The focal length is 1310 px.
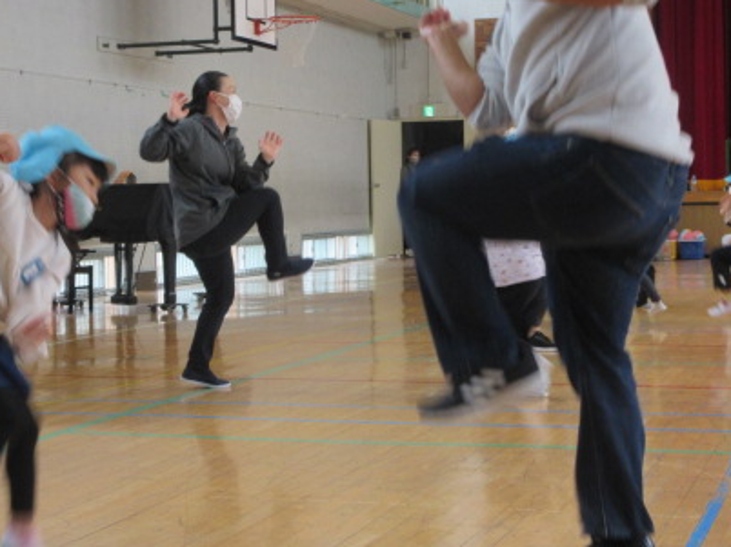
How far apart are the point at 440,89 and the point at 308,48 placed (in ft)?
14.5

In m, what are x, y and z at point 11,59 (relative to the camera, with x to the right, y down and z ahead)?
(-3.39, -2.05, 12.31)

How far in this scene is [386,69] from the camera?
22327 millimetres

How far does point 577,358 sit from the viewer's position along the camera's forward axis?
2.90 meters

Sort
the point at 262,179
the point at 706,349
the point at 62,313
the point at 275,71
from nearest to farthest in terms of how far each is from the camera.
the point at 262,179 → the point at 706,349 → the point at 62,313 → the point at 275,71

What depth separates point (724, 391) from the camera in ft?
20.6

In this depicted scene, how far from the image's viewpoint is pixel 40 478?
446 centimetres

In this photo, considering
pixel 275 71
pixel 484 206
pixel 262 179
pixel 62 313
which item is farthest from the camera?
pixel 275 71

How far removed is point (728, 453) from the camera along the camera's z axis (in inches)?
186

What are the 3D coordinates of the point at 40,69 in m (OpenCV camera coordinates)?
(-3.22, -2.02, 12.76)

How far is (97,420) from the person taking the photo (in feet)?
18.7

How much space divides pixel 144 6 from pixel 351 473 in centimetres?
1110

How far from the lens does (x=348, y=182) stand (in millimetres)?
20849

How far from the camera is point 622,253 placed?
2818 mm

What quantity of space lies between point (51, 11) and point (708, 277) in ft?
25.9

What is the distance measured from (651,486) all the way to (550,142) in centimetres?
192

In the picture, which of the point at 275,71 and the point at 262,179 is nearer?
the point at 262,179

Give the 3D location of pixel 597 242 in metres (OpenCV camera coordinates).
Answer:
(0.46, -0.06, 2.65)

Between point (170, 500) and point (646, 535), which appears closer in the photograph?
point (646, 535)

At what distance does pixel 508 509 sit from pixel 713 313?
598 cm

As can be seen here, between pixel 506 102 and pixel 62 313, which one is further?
pixel 62 313

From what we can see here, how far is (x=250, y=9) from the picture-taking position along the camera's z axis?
14607mm

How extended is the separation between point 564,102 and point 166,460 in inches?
103
